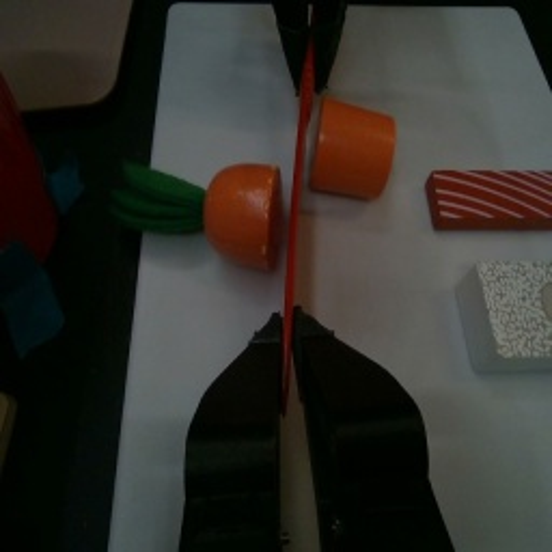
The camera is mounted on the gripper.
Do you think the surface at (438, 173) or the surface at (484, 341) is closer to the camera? the surface at (484, 341)
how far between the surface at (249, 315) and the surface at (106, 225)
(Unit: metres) about 0.095 m
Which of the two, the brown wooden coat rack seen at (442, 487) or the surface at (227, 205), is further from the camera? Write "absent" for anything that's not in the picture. absent
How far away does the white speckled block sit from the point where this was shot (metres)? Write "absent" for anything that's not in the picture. about 0.152 m
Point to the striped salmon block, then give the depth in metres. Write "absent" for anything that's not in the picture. (492, 197), 0.187 m
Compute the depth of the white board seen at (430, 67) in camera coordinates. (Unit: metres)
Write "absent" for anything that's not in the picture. about 0.245 m
